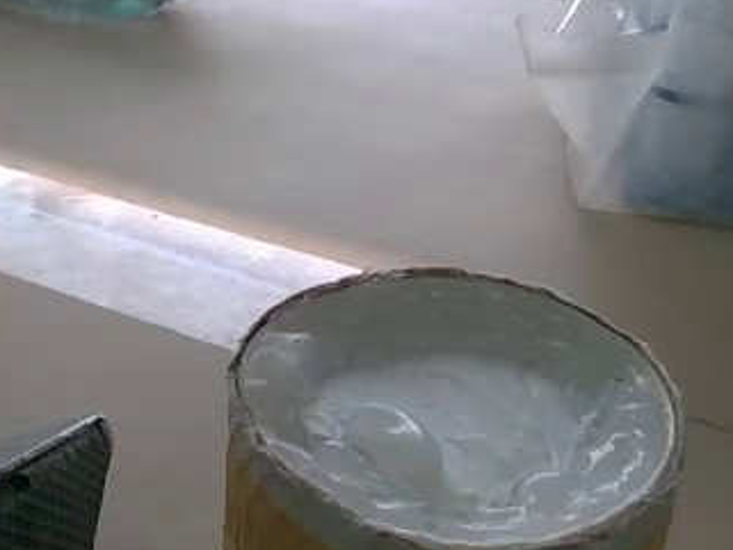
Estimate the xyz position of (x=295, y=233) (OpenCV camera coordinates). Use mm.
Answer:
(-23, -13, 301)

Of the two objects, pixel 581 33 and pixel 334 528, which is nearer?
pixel 334 528

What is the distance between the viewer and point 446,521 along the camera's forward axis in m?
0.084

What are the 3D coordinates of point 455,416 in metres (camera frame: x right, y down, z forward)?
(0.009, 0.014, 0.091)

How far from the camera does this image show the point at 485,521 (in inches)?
3.34

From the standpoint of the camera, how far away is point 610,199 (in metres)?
0.323

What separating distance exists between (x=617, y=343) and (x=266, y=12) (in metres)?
0.470

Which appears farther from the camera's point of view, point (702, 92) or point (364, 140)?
point (364, 140)

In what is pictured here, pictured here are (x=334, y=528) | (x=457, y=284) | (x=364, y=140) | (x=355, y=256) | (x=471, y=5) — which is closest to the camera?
(x=334, y=528)

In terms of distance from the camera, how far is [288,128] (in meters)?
0.382

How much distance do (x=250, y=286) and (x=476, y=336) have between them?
17.5 cm

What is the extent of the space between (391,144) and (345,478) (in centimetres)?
29.6

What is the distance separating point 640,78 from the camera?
308mm

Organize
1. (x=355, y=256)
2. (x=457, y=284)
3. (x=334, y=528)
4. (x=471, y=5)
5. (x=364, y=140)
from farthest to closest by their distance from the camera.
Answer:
(x=471, y=5), (x=364, y=140), (x=355, y=256), (x=457, y=284), (x=334, y=528)

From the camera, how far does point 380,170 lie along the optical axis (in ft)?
1.149

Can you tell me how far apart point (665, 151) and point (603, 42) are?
4.3cm

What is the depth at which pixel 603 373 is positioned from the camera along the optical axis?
9.7cm

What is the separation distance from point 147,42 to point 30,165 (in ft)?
0.527

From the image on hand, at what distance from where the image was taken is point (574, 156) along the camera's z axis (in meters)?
0.335

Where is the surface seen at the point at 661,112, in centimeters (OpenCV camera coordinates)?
(9.8, -5.3, 31.1)

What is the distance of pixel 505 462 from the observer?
9.0cm

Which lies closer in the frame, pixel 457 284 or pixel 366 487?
pixel 366 487
